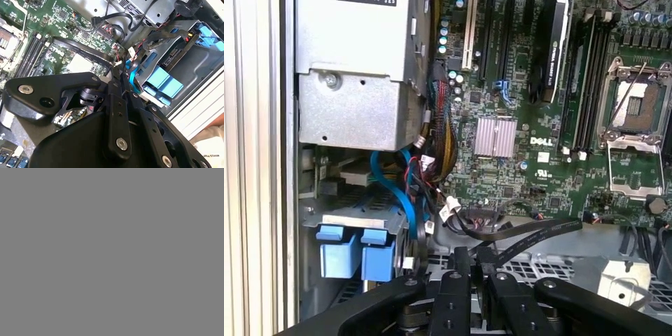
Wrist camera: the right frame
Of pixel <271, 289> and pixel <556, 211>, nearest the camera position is pixel <271, 289>.
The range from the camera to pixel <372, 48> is 0.16 m.
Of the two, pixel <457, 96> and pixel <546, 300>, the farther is pixel <457, 96>.
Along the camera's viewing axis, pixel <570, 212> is 0.34 m out.
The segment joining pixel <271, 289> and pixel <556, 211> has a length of 0.29 m.
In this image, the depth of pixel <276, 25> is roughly 0.16 m.
